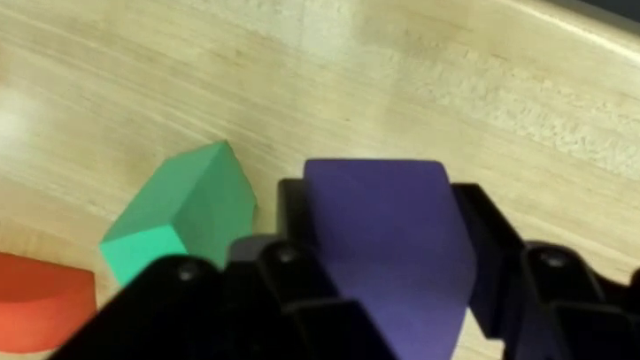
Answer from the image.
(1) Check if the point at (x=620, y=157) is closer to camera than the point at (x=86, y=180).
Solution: Yes
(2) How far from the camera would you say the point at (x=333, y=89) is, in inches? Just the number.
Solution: 11.4
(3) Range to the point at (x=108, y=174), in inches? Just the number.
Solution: 13.1
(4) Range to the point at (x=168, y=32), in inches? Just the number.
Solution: 11.3
